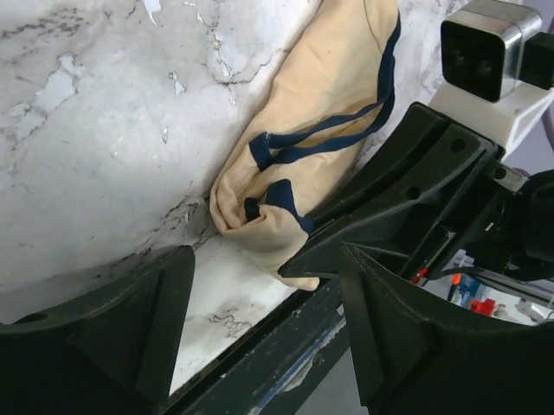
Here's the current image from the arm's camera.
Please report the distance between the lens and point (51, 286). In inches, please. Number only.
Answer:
4.5
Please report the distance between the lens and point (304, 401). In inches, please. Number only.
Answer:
12.6
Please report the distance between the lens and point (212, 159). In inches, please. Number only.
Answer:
5.9
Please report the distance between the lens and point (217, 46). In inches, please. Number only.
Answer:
5.3
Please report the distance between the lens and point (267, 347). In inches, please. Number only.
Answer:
9.6
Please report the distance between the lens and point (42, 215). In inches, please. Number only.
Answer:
4.1
